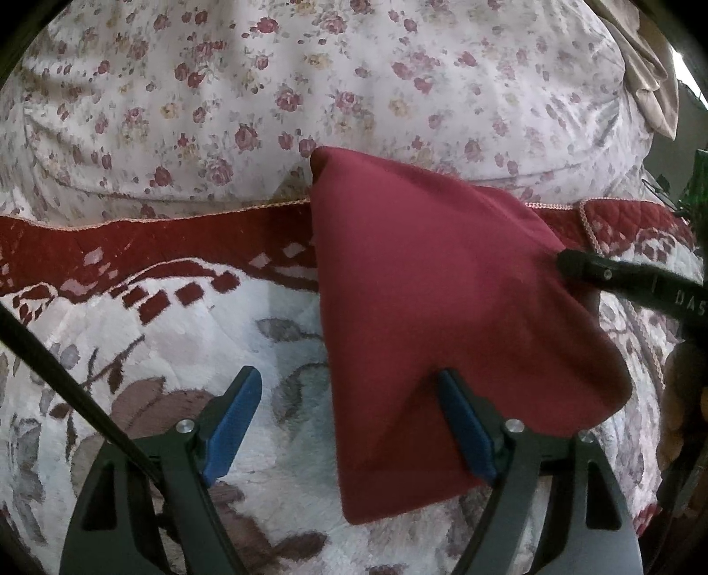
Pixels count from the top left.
Is the spot at pixel (307,149) farther from the camera than the spot at pixel (576,258)? yes
Is the spot at pixel (385,332) farther from the camera than the spot at pixel (260,345)? no
Is the spot at pixel (457,186) farther from the camera than the spot at pixel (483,362)? yes
For this image, is the spot at pixel (436,143) less than 40 centimetres away from the camera? yes
